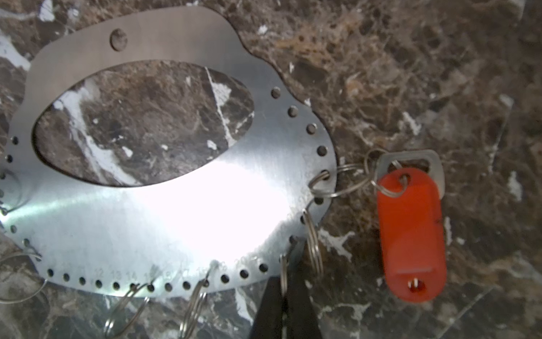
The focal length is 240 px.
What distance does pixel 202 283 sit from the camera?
11.8 centimetres

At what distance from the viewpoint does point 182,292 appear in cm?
12.1

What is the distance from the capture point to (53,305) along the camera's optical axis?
0.467 ft

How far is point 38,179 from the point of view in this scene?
13.0cm

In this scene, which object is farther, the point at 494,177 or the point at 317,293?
the point at 317,293

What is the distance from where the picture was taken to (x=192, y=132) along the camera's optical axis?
10.7cm

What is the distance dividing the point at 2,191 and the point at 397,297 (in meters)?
0.20

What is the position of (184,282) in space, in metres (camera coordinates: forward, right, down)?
(0.121, -0.040, 0.049)

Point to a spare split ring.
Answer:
(283, 270)

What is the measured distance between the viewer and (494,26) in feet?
0.25

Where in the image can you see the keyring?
[135, 291]

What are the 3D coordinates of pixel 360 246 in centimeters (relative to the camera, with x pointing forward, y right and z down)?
(9.9, 3.7, 2.9)

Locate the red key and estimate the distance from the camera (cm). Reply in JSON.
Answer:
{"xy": [410, 234], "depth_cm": 8.5}

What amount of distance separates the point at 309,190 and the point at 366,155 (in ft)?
0.09

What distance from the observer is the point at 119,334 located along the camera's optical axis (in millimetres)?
133

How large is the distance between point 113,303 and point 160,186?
0.07m

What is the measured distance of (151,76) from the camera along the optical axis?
108 mm

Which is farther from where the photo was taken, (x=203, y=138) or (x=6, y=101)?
(x=6, y=101)

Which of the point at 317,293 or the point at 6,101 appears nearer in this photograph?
the point at 317,293

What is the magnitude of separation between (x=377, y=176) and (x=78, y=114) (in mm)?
138
